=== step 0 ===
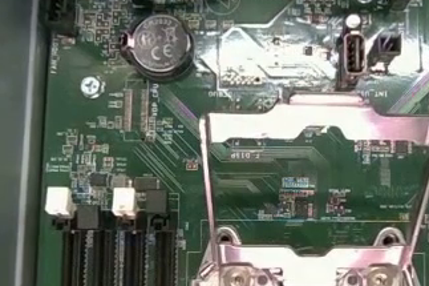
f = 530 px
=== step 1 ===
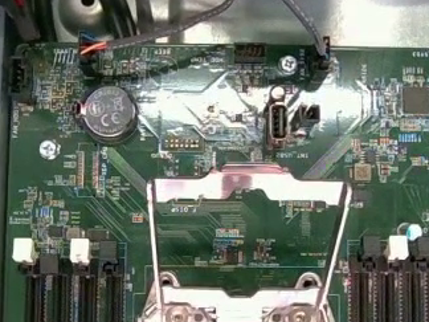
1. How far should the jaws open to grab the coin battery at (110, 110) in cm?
2.2 centimeters
